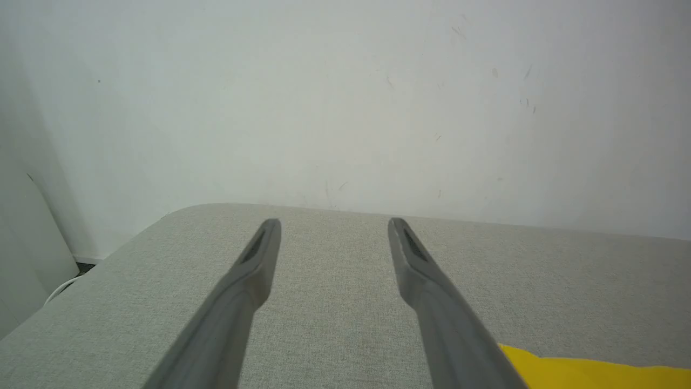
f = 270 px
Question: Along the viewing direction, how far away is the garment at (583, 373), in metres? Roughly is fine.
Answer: about 0.20 m

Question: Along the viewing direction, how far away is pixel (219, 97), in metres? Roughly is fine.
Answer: about 0.58 m

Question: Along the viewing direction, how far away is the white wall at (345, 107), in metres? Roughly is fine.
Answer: about 0.56 m

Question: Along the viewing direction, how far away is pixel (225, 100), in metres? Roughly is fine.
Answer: about 0.58 m

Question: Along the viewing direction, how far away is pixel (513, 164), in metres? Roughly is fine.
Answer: about 0.58 m

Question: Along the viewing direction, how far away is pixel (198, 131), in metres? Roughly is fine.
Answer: about 0.61 m

